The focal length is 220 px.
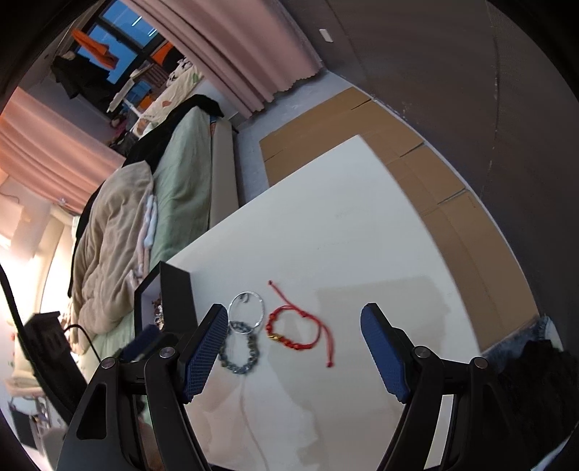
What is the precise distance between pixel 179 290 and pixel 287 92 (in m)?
1.651

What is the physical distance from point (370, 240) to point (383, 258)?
0.073ft

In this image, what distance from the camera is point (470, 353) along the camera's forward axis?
11.4 centimetres

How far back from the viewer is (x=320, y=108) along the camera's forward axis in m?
1.068

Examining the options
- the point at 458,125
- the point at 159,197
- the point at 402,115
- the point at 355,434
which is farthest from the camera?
the point at 402,115

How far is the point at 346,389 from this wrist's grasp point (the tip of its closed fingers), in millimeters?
98

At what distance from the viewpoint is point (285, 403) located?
180 mm

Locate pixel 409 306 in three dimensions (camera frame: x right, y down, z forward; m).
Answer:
(0.094, 0.046, 0.158)

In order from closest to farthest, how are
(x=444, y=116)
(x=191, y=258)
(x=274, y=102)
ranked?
(x=191, y=258) < (x=444, y=116) < (x=274, y=102)

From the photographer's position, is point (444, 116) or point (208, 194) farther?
point (208, 194)

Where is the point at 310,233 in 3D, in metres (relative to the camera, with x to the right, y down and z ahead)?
(0.019, -0.017, 0.240)

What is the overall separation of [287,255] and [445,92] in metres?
0.597

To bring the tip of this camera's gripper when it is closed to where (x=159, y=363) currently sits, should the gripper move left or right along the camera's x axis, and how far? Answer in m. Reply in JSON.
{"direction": "left", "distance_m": 0.051}

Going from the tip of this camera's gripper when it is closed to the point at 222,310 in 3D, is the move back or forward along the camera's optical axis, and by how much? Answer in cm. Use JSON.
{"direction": "back", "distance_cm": 2.5}

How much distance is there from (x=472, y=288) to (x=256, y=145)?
4.297 feet

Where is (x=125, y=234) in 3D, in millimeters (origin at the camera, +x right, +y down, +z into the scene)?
(-482, -44, 512)

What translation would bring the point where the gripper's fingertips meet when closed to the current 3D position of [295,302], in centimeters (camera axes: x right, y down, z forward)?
(0.2, 1.7, 9.0)

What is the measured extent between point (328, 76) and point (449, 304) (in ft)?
5.383

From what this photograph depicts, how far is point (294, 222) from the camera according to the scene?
258 millimetres

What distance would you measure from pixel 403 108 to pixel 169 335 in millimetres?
992

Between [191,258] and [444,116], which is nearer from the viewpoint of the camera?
[191,258]

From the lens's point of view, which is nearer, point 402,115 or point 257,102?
point 402,115

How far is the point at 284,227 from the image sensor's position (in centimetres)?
26.4

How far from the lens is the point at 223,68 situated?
1.009 m

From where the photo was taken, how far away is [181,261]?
368mm

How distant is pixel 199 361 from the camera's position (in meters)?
0.076

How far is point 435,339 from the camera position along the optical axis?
0.135 m
